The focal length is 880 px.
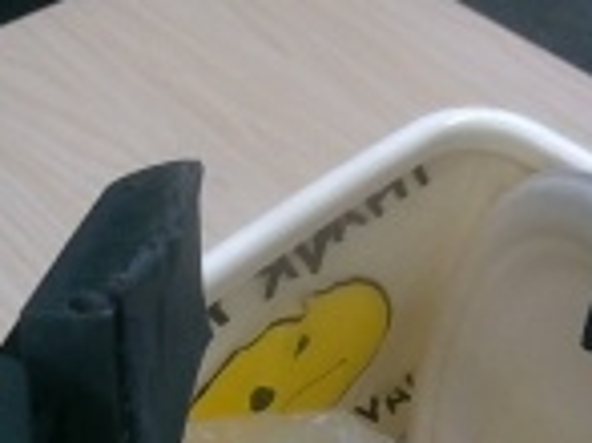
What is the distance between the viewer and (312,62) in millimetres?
484

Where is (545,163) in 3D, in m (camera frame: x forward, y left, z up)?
(0.230, -0.066, 0.016)

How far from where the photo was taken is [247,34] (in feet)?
1.645

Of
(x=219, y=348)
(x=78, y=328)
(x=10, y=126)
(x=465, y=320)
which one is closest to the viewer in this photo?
(x=78, y=328)

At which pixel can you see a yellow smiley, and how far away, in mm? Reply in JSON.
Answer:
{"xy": [308, 344], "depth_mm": 249}

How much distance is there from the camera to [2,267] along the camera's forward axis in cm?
38.9

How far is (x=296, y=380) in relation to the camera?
0.255m

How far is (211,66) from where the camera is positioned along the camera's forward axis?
48.0 cm

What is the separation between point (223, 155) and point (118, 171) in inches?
2.01

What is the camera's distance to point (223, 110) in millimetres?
456

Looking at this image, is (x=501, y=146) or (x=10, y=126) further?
(x=10, y=126)

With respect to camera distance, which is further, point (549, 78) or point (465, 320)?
point (549, 78)

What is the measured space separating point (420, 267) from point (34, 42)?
316 millimetres

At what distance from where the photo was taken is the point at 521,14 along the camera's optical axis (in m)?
1.552

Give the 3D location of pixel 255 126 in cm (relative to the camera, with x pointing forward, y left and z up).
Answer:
(44.8, 2.0, 4.9)

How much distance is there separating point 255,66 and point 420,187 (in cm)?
25.5

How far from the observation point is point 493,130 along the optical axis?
236 millimetres

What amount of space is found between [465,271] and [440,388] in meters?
0.046
